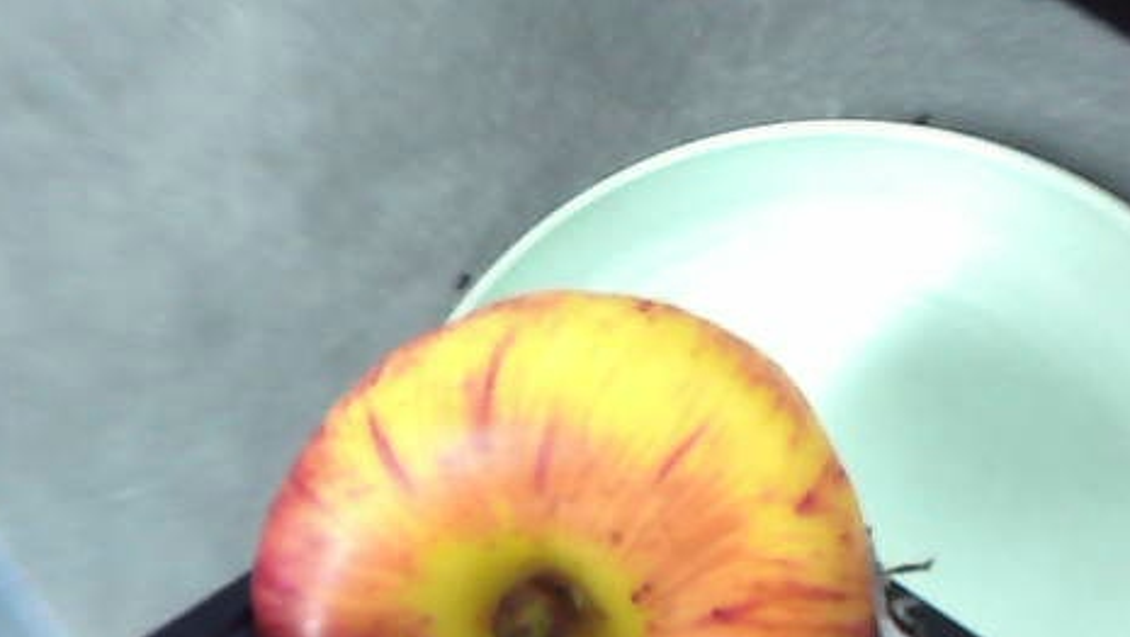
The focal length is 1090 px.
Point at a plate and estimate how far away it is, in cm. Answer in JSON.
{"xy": [1058, 412], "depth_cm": 24.0}
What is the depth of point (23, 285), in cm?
34.4
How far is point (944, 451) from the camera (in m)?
0.249
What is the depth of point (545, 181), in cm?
29.5
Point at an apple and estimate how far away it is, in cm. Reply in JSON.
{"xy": [562, 604], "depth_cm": 12.0}
